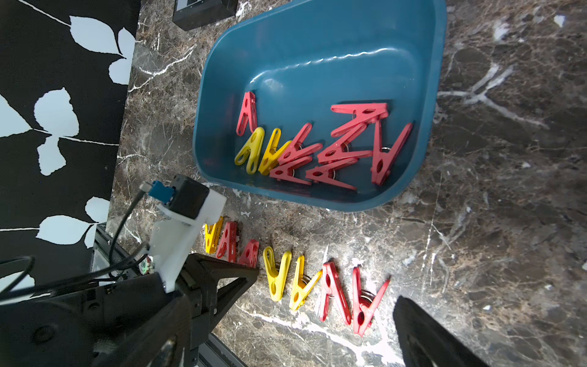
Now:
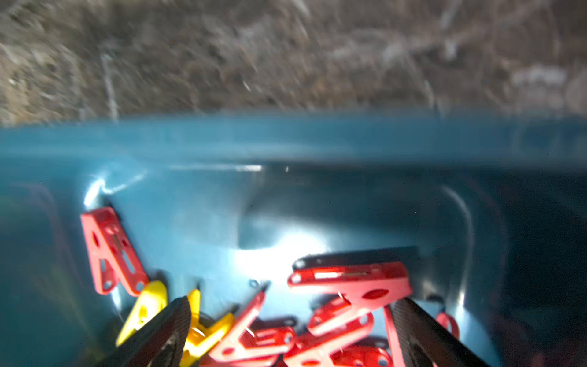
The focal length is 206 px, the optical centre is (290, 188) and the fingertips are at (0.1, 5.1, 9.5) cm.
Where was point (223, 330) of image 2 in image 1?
[287, 145]
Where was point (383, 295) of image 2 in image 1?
[372, 111]
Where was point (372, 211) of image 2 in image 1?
[373, 74]
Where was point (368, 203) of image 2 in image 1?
[371, 71]
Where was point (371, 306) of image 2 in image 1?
[364, 117]
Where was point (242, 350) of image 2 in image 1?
[294, 152]
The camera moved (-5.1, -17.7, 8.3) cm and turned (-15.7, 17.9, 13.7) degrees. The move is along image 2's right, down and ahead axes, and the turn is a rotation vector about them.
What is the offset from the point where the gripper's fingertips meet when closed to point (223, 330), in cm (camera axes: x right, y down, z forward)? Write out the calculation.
In image 1: (287, 145)
Lens distortion: small
Without the rotation = (287, 145) rotated by (15.7, -17.9, -13.7) degrees = (196, 86)
Parallax in y = 86 - 330 = -244 px
Pixels from centre = 86 - 188 = -102 px
Depth = (focal length * move down - pixels from centre * move ahead) / parallax = (206 * (-17.7) - (-102) * 8.3) / (-244) = (-3646.2 - (-846.6)) / (-244) = -2799.6 / (-244) = 11.5 cm
Right of the camera ~ -3.7 cm
Down from the camera ~ 7.4 cm
From the fingertips = (right, down, depth) - fingertips = (-3.7, 7.4, 11.5) - (0.1, 5.1, 9.5) = (-3.8, 2.3, 2.0) cm
Would closing now pinch that exact spot? no
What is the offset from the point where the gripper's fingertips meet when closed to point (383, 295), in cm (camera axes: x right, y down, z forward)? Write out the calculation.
In image 1: (372, 111)
Lens distortion: small
Without the rotation = (372, 111) rotated by (15.7, -17.9, -13.7) degrees = (282, 33)
Parallax in y = 33 - 295 = -262 px
Pixels from centre = 33 - 188 = -155 px
Depth = (focal length * move down - pixels from centre * move ahead) / parallax = (206 * (-17.7) - (-155) * 8.3) / (-262) = (-3646.2 - (-1286.5)) / (-262) = -2359.7 / (-262) = 9.0 cm
Right of the camera ~ 4.1 cm
Down from the camera ~ 4.4 cm
From the fingertips = (right, down, depth) - fingertips = (4.1, 4.4, 9.0) - (0.1, 5.1, 9.5) = (4.0, -0.7, -0.5) cm
Would closing now pinch that exact spot? maybe
